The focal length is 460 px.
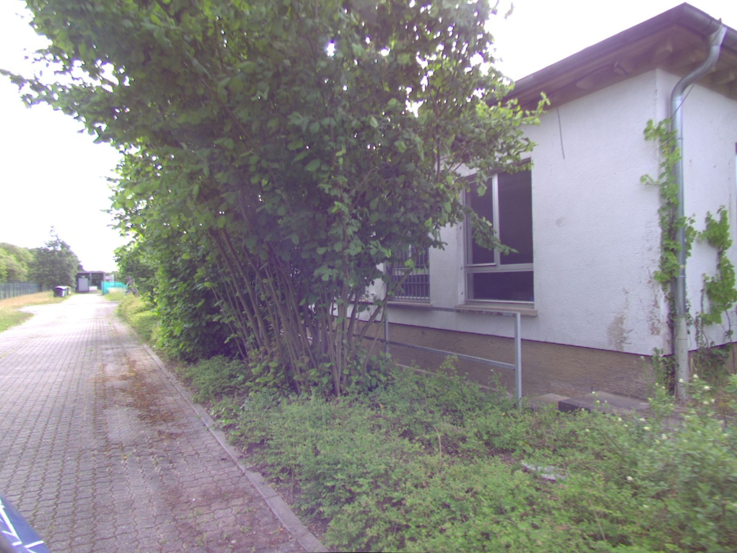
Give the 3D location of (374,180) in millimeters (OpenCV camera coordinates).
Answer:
(48, -841, 4151)

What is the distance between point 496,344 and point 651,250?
2.80m

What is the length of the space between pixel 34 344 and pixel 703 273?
14938 millimetres

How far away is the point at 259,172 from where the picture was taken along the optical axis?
3.70m

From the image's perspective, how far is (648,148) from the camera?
215 inches

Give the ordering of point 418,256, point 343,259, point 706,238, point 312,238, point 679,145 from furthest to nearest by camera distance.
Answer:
1. point 706,238
2. point 679,145
3. point 418,256
4. point 312,238
5. point 343,259

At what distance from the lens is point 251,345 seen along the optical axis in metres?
7.27

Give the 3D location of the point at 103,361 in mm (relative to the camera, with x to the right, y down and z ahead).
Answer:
(-5247, 1642, 9019)

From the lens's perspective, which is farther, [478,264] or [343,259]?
[478,264]

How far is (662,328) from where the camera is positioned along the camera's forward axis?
5385mm

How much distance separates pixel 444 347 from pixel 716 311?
4.22 metres

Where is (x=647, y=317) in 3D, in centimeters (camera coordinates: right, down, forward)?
(331, 47, 552)

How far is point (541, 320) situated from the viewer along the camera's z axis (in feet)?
22.4

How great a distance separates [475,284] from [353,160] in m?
5.35

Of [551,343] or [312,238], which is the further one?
[551,343]

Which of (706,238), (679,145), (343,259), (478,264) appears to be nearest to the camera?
(343,259)

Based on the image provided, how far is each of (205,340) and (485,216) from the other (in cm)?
468

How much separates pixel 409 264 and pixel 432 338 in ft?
16.0

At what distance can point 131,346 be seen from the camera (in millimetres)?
11559

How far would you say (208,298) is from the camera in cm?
705

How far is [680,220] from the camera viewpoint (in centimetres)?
536

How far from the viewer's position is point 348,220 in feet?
14.9

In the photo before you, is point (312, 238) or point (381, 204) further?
point (381, 204)
